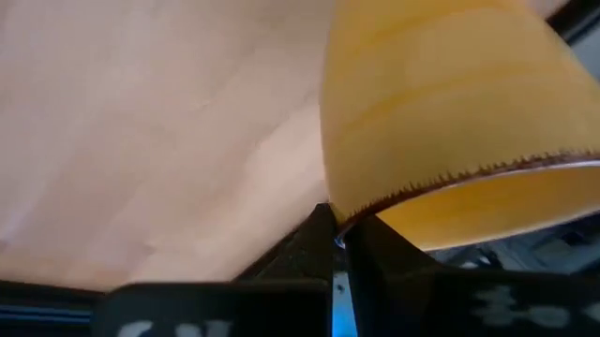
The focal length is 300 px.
Operator: How much farther from the camera is pixel (45, 174) than pixel (457, 236)? No need to be exact.
Robot: How much farther pixel (45, 174) is than pixel (457, 236) from the camera: 2 inches.
Operator: How much farther from the camera is pixel (520, 183) than pixel (418, 122)? No need to be exact.
Robot: How much farther pixel (520, 183) is than pixel (418, 122) from the camera: 2 inches.
Operator: If you measured from the camera, would pixel (535, 320) or pixel (475, 63) be closer?
Robot: Comparing pixel (535, 320) and pixel (475, 63), the smaller distance from the camera belongs to pixel (535, 320).
